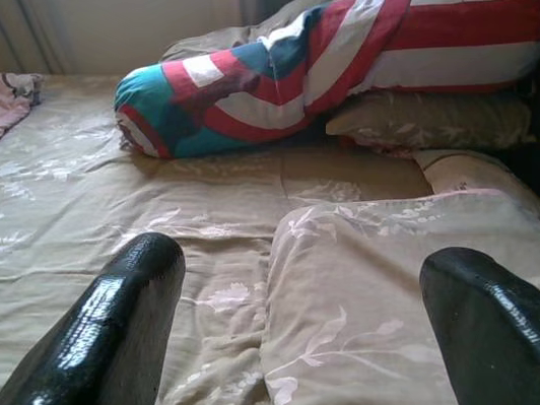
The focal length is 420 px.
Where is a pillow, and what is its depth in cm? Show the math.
Location: (386, 120)
Endpoints: (329, 121), (529, 121)
Size in pixels = 529 - 329 = 200 px
Real size ≈ 40.0 cm
Depth = focal length · real size / size in pixels = 420 · 40.0 / 200 = 84.0 cm
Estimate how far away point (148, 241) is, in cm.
9.2
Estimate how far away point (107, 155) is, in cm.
90.1
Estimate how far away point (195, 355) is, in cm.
51.3
